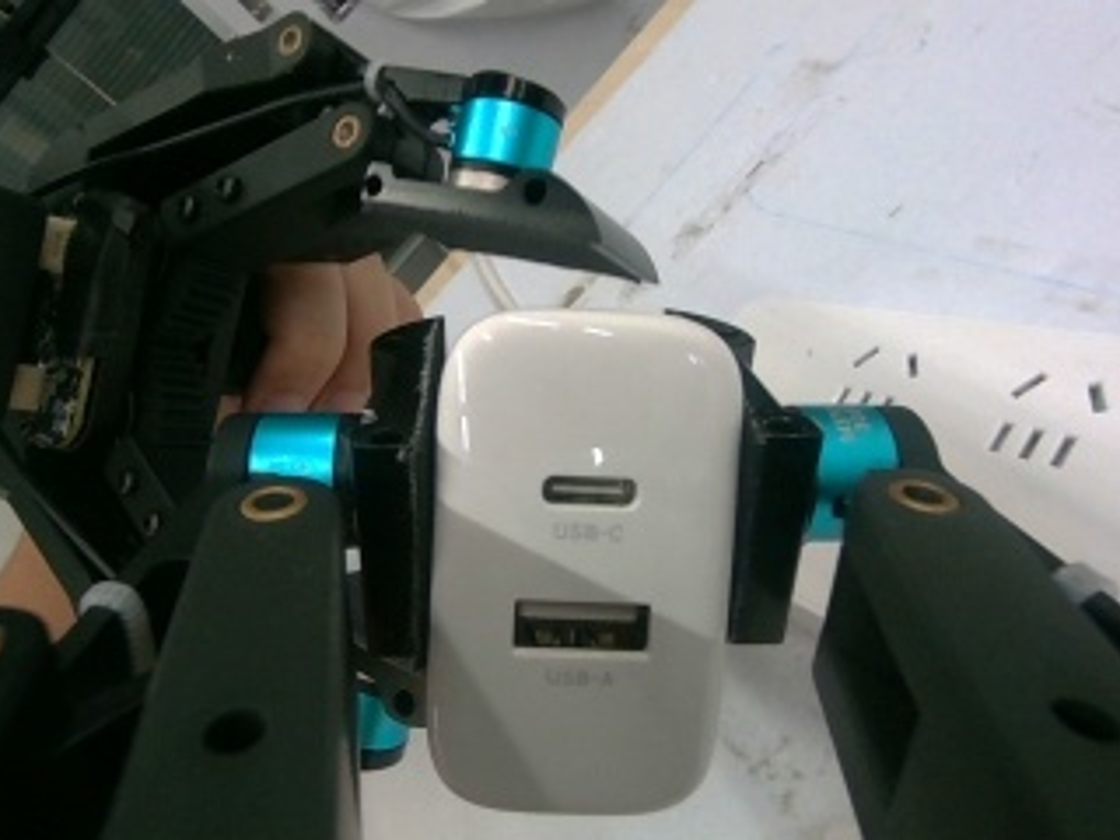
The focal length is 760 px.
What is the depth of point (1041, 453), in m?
0.163
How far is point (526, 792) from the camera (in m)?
0.090
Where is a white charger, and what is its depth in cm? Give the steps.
Position in the image: (575, 565)
Edge pixels: (436, 557), (730, 569)
Span in pixels = sqrt((730 - 436)**2 + (569 - 557)**2) = 294 px
Real span ~ 3.4 cm
Depth = focal length * real span / span in pixels = 760 * 3.4 / 294 = 8.8 cm
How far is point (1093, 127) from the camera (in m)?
0.233
